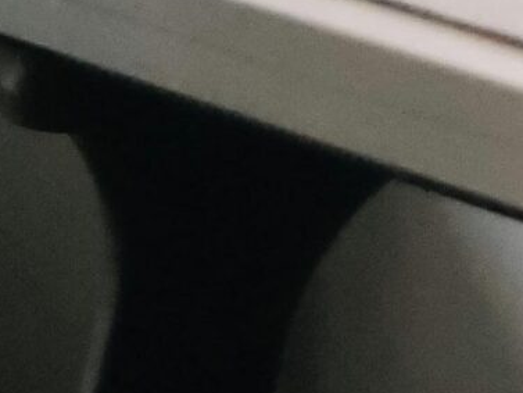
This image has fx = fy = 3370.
Quick one: the desk leg at 189,228 or pixel 128,68, which is farther out from the camera?
A: the desk leg at 189,228
B: pixel 128,68
=> A
Distance of pixel 22,221 from the lens?
A: 169.4cm
B: 94.2cm
=> A
How far does the camera sit from pixel 441,24?
A: 96.2cm
B: 159.2cm
C: 435.4cm
D: 263.3cm
=> A
What distance separates pixel 441,24 from the desk leg at 189,228?
A: 36.0cm
B: 22.0cm
=> A
Estimate the distance between the camera and pixel 312,34.
A: 146.0cm
B: 42.4cm
C: 96.7cm
D: 64.0cm
=> C
Between pixel 128,68 and pixel 312,34, what's the distance?
A: 15.3cm
B: 69.5cm
C: 32.6cm
D: 7.2cm
=> D
